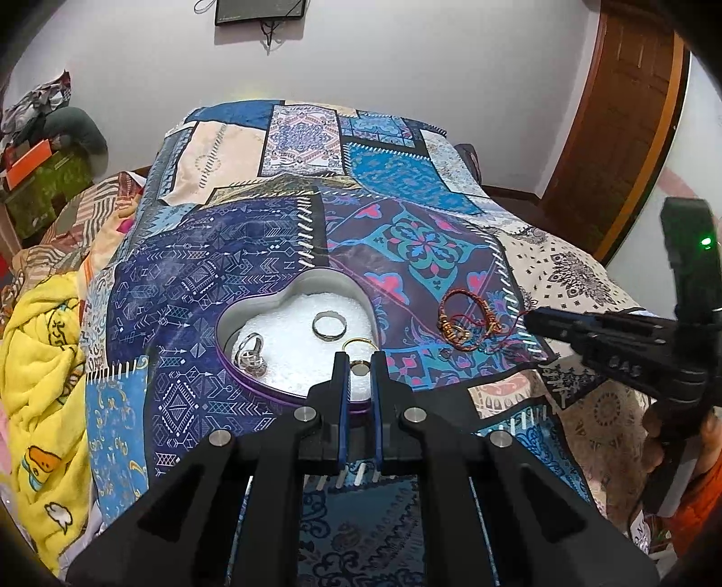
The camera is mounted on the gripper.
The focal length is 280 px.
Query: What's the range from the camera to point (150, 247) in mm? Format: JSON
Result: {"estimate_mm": 209}
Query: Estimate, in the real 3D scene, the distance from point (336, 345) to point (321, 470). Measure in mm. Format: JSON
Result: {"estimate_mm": 100}
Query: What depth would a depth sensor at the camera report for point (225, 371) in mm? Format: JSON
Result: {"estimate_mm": 157}
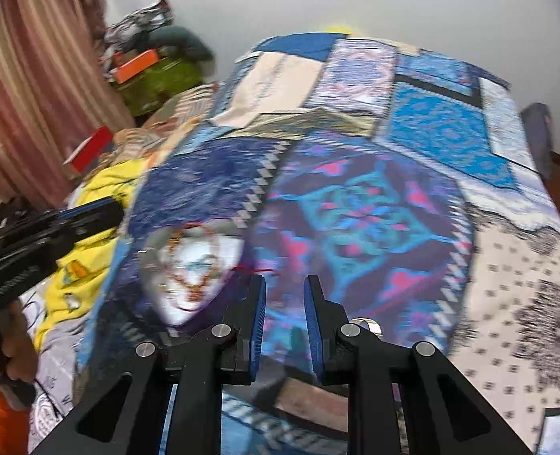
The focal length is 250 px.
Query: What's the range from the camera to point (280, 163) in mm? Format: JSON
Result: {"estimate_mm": 254}
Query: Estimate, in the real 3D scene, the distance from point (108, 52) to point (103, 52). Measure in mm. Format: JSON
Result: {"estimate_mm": 108}
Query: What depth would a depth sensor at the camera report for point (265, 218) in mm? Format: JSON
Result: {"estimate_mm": 233}
